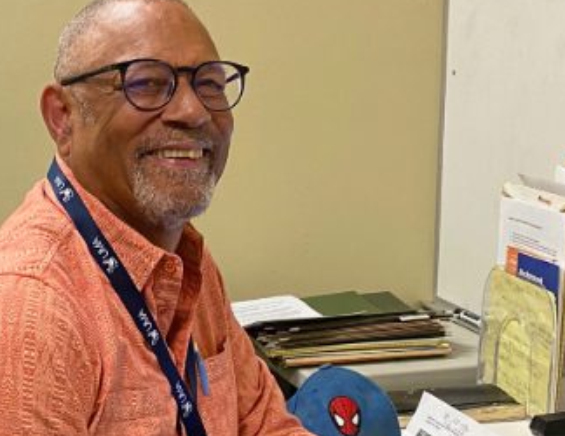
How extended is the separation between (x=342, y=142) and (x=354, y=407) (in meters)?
1.08

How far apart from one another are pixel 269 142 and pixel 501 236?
784 millimetres

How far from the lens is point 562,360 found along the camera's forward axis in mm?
1889

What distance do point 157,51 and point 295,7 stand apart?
133 centimetres

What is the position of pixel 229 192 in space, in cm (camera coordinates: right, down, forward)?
(-11, -5, 270)

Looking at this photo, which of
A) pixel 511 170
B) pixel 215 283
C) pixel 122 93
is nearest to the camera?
pixel 122 93

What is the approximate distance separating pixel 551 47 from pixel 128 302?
3.99 ft

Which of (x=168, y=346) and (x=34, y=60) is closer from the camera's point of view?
(x=168, y=346)

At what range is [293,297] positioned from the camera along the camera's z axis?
2.65 metres

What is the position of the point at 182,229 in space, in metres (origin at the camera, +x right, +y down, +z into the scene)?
(-0.12, 0.01, 1.47)

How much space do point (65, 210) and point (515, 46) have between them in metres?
1.31

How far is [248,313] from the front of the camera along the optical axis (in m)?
2.50

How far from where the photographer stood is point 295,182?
8.96 ft

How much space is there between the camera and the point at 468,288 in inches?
104

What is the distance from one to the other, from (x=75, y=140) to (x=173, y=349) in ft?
0.84

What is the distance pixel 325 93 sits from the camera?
272 cm

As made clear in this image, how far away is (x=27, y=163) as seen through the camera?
2558mm

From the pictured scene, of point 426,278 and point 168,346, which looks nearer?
point 168,346

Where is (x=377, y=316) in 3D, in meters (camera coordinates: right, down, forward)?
(0.18, 0.19, 2.38)

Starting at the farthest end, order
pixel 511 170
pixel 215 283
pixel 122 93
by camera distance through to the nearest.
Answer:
pixel 511 170
pixel 215 283
pixel 122 93

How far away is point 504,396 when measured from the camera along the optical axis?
2.00 metres

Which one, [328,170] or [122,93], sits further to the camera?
[328,170]

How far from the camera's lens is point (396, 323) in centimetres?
235
